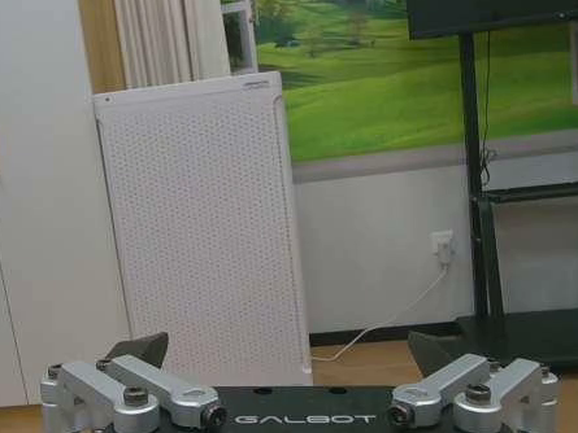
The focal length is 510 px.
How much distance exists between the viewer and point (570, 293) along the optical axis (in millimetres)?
2083

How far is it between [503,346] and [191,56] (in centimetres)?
148.0

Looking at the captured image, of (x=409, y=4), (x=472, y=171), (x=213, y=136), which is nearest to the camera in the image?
(x=213, y=136)

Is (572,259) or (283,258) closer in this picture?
(283,258)

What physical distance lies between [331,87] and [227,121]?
2.114 feet

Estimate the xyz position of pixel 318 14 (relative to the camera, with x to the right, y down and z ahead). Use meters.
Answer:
(0.111, -0.759, 1.944)

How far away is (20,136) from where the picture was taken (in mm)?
1532

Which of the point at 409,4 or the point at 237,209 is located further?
the point at 409,4

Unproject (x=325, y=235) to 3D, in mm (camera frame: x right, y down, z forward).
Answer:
(144, 77, 2070)

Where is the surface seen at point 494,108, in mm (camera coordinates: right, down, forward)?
(775, -410, 1982)

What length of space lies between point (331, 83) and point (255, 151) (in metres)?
0.639

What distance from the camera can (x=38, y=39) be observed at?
1491 mm

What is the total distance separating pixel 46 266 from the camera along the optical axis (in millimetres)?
1590

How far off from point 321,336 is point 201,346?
0.684 metres

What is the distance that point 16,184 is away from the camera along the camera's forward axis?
5.096ft

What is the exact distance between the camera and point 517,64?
1.956 metres

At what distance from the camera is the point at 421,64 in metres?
1.962

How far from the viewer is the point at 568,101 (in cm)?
197.2

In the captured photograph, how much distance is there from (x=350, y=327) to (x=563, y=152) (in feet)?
3.501

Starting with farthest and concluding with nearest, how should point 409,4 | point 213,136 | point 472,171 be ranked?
1. point 472,171
2. point 409,4
3. point 213,136

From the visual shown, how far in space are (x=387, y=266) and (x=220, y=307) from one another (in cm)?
80.4

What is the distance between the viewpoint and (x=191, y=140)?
4.883 ft

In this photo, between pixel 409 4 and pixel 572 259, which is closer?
pixel 409 4
